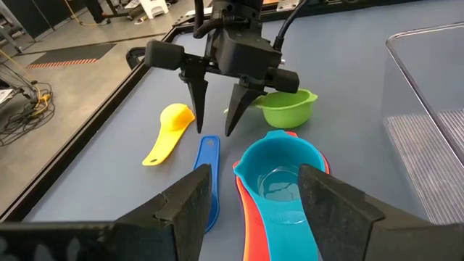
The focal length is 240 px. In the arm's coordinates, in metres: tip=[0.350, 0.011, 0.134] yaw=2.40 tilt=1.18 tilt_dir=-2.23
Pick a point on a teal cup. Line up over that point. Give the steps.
Teal cup: pixel (279, 177)
Going straight down, the gripper lands at: (272, 238)
Gap right in the image ~ 0.012 m
Gap up in the image ~ 0.075 m
Image right, in the arm's axes = (cos(yaw), sin(yaw)) = (cos(2.40), sin(2.40)) = (-0.737, 0.675)
Image up, in the arm's axes = (-sin(yaw), cos(yaw)) = (-0.675, -0.737)
Move = gap right * image right + gap up * image up = 0.012 * (-0.737, 0.675) + 0.075 * (-0.675, -0.737) = (-0.059, -0.047) m
Target = tip + move = (0.350, 0.011) + (-0.059, -0.047) = (0.291, -0.036) m
Distance to move = sqrt((-0.059)**2 + (-0.047)**2) = 0.075 m
Lined up before moving (within 0.02 m)? 0.075 >= 0.02, so no
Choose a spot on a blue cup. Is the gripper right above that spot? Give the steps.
Blue cup: pixel (209, 152)
Going straight down, the gripper lands at: (272, 238)
Gap right in the image ~ -0.074 m
Gap up in the image ~ 0.144 m
Image right, in the arm's axes = (cos(yaw), sin(yaw)) = (cos(2.40), sin(2.40)) = (-0.737, 0.675)
Image up, in the arm's axes = (-sin(yaw), cos(yaw)) = (-0.675, -0.737)
Move = gap right * image right + gap up * image up = -0.074 * (-0.737, 0.675) + 0.144 * (-0.675, -0.737) = (-0.043, -0.156) m
Target = tip + move = (0.350, 0.011) + (-0.043, -0.156) = (0.307, -0.145) m
Distance to move = sqrt((-0.043)**2 + (-0.156)**2) = 0.162 m
Lined up (within 0.02 m)? 0.162 >= 0.02, so no
